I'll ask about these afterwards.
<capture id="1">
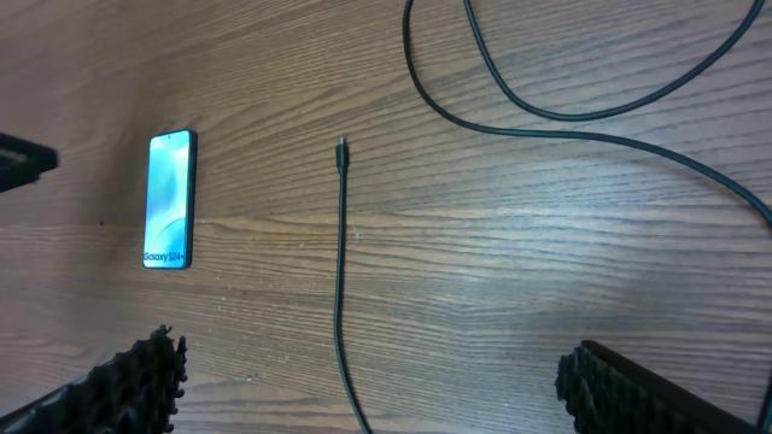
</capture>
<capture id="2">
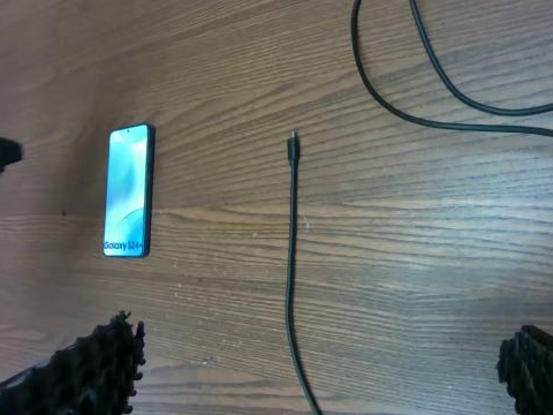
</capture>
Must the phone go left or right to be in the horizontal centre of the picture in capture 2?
right
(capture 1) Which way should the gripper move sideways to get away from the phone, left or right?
right
